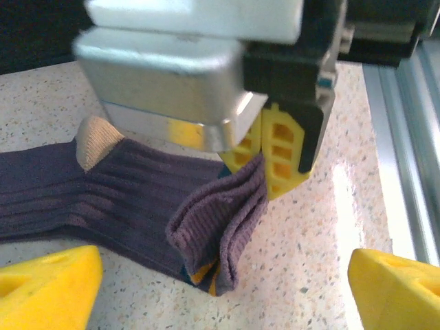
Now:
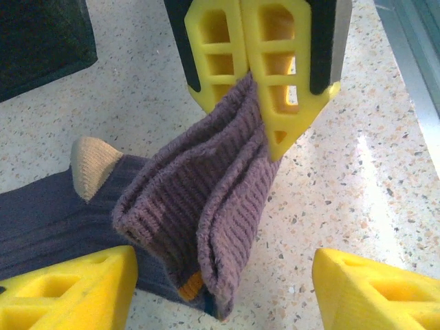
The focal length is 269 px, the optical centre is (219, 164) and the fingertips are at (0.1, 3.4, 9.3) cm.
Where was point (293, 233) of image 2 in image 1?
[263, 222]
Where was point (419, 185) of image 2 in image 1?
[367, 198]
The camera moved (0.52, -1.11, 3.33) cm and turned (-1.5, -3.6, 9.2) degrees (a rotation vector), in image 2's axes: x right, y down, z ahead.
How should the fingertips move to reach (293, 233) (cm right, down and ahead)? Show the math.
Match in image 1: (263, 222)
Lens distortion: small
With the camera's turn undone = (263, 222) rotated by (1.5, 3.6, -9.2) degrees = (288, 206)
Disparity in y = 206 − 233 = -27 px
Pixels from centre = 206 − 164 = 42 px
Depth = (focal length × move down − pixels from centre × move ahead) / disparity = (269 × (-1.11) − 42 × 3.33) / (-27) = (-298.59 − 139.86) / (-27) = -438.45 / (-27) = 16.2 cm
Right of the camera = (x − centre x) × depth / focal length = (293 − 219) × 16.2 / 269 = 4.5 cm
Down from the camera = (y − centre y) × depth / focal length = (233 − 164) × 16.2 / 269 = 4.2 cm
From the fingertips = (right, down, depth) − fingertips = (4.5, 4.2, 16.2) − (0.1, 3.4, 9.3) = (4.4, 0.8, 6.9) cm
Between the fingers? no
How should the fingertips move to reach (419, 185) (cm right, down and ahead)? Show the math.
Match in image 1: (367, 198)
Lens distortion: small
With the camera's turn undone = (367, 198) rotated by (1.5, 3.6, -9.2) degrees = (393, 166)
Disparity in x = 393 − 419 = -26 px
Pixels from centre = 393 − 219 = 174 px
Depth = (focal length × move right − pixels from centre × move ahead) / disparity = (269 × 0.52 − 174 × 3.33) / (-26) = (139.88 − 579.42) / (-26) = -439.54 / (-26) = 16.9 cm
Right of the camera = (x − centre x) × depth / focal length = (419 − 219) × 16.9 / 269 = 12.6 cm
Down from the camera = (y − centre y) × depth / focal length = (185 − 164) × 16.9 / 269 = 1.3 cm
From the fingertips = (right, down, depth) − fingertips = (12.6, 1.3, 16.9) − (0.1, 3.4, 9.3) = (12.5, -2.1, 7.6) cm
Between the fingers? no
